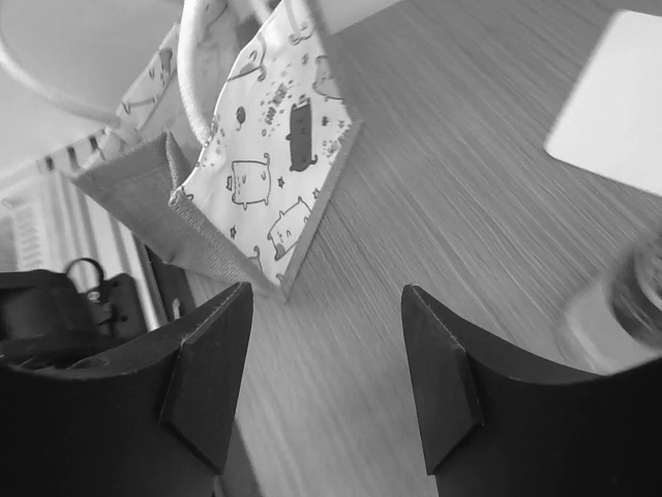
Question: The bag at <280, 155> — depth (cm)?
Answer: About 34.8 cm

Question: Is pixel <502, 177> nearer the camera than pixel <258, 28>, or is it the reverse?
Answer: Pixel <258, 28>

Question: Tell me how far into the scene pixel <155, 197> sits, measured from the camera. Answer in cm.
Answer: About 30.4 cm

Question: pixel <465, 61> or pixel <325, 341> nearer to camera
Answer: Pixel <325, 341>

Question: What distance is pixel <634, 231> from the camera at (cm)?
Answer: About 33.8 cm

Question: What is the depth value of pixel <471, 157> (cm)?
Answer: About 39.7 cm

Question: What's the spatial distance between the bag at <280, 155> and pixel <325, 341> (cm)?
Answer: About 16.3 cm

